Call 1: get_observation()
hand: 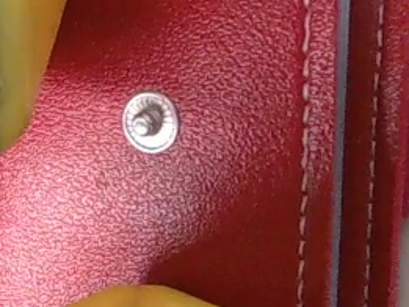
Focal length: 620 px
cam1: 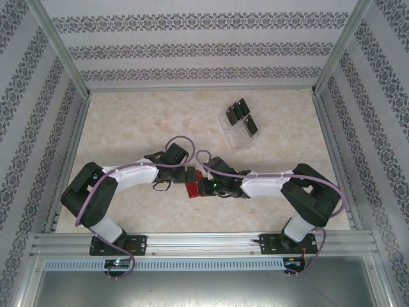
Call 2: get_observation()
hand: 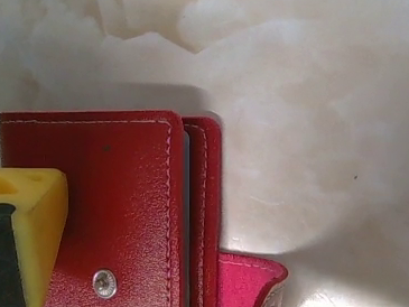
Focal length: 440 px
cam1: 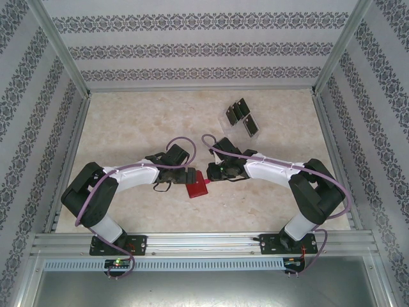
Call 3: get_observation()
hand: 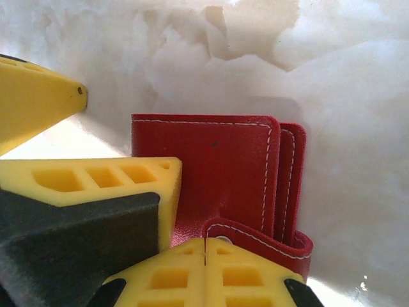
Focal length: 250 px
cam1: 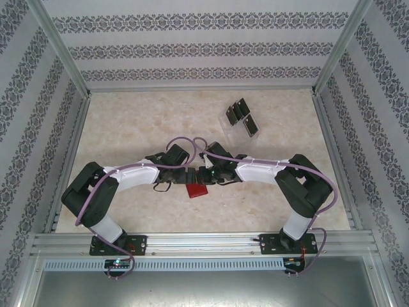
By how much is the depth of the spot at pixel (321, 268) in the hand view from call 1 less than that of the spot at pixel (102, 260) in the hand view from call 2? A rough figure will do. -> 0.05m
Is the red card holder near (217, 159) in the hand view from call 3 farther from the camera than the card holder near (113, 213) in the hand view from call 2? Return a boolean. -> false
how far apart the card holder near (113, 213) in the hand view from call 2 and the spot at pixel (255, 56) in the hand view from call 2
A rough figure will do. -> 0.06m
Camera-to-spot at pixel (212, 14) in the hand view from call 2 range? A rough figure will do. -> 0.13m
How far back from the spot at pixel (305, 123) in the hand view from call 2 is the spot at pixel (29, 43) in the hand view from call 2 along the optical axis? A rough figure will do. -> 0.05m
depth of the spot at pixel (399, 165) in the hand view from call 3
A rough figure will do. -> 0.08m
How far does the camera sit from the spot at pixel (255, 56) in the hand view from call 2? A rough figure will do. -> 0.12m
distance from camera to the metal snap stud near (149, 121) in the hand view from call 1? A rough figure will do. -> 0.09m
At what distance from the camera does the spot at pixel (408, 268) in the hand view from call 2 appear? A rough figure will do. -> 0.11m
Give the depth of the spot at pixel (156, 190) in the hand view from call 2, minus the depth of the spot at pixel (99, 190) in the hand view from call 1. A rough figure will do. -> 0.03m
